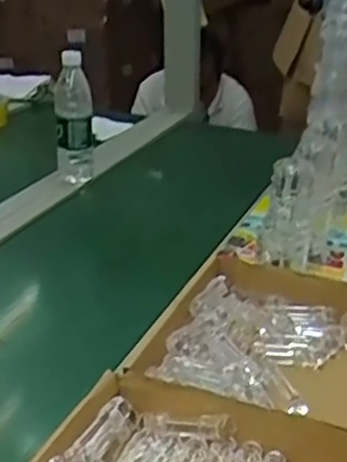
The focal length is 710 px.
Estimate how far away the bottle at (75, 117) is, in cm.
128.5
